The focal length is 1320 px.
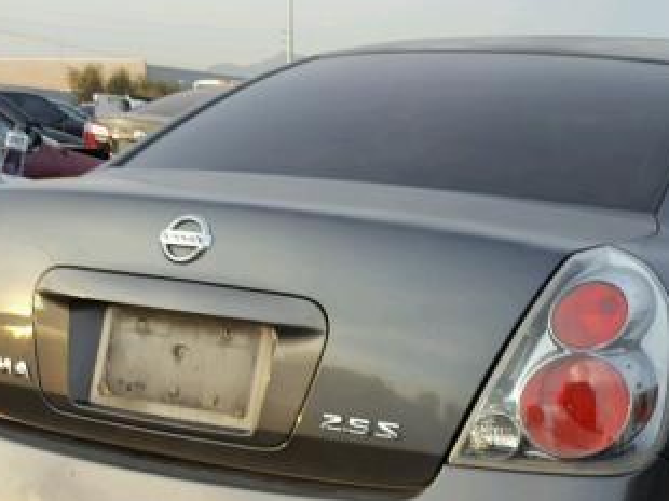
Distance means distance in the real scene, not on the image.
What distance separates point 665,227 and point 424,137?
2.23 feet

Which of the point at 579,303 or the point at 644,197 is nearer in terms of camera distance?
the point at 579,303

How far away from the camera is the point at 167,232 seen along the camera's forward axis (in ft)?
8.00

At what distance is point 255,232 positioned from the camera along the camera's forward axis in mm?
2389

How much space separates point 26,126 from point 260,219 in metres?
9.16

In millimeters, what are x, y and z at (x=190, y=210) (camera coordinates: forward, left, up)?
(2467, 262, 72)

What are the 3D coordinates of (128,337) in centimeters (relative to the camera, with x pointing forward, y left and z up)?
(245, 38, -16)

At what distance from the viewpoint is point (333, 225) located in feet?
7.77

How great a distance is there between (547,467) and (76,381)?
0.90m

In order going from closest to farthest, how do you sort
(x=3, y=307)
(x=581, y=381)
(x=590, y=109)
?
(x=581, y=381) → (x=3, y=307) → (x=590, y=109)

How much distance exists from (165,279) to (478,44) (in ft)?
5.19

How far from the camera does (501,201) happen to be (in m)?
2.61

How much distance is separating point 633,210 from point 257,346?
81 cm

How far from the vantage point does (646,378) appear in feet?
7.16

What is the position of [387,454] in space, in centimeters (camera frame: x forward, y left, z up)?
(220, -9, -34)

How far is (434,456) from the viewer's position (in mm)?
2165

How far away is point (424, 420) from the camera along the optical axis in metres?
2.19

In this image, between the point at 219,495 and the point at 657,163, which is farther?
the point at 657,163

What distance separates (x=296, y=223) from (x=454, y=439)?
497 millimetres

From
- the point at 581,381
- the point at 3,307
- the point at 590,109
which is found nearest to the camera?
the point at 581,381

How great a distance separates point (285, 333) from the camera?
2.30 metres

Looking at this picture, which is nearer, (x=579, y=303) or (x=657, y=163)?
(x=579, y=303)

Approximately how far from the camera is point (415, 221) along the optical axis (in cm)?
238
